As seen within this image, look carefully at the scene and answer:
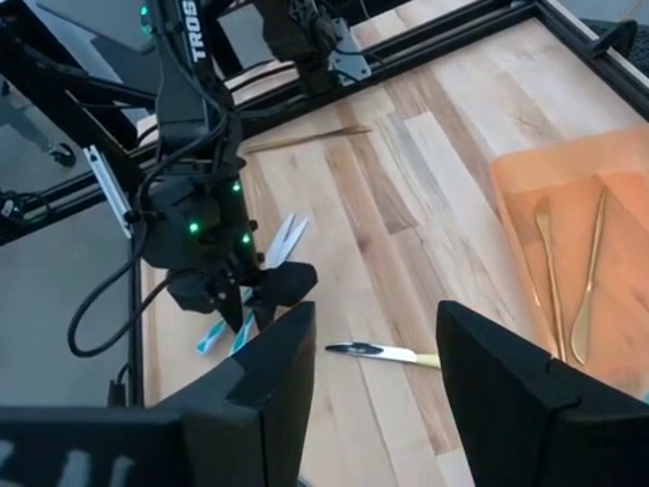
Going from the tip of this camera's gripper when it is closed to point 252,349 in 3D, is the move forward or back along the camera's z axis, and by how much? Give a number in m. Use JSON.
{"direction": "back", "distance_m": 0.030}

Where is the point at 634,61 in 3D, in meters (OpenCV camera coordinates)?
(0.675, -0.396, 0.932)

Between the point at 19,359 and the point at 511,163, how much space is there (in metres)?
2.04

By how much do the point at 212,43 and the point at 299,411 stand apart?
0.42 meters

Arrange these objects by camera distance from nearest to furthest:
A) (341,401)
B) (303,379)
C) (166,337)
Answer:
(303,379), (341,401), (166,337)

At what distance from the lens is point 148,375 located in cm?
57.4

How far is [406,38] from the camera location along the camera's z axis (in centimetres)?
75.7

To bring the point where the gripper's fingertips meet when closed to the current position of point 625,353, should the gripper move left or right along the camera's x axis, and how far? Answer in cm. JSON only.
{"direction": "right", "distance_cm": 28.5}

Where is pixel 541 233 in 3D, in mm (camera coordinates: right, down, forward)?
(258, -12, 513)

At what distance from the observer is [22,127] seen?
218.8 cm

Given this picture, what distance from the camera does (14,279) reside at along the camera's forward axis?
207.5cm

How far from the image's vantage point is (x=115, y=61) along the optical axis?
1.49m

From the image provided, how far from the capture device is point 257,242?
63.7 centimetres

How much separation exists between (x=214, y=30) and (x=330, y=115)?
1.064ft

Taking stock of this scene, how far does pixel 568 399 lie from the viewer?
0.197 ft

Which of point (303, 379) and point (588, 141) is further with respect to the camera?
point (588, 141)

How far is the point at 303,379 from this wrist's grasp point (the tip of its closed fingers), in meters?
0.03

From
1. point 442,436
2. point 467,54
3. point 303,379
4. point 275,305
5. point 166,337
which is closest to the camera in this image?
point 303,379

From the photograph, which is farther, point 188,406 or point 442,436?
point 442,436

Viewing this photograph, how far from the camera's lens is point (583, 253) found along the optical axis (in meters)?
0.49

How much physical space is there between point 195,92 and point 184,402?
407mm

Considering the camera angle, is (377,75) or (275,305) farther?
(377,75)

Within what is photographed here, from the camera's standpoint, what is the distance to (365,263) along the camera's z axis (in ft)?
1.85

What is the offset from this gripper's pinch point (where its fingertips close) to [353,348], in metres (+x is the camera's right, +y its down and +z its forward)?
(0.021, 0.103, 0.401)

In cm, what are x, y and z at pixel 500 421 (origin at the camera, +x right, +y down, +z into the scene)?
(2.9, 3.0, 7.2)

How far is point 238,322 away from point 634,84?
59.6 centimetres

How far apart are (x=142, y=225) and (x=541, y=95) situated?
561mm
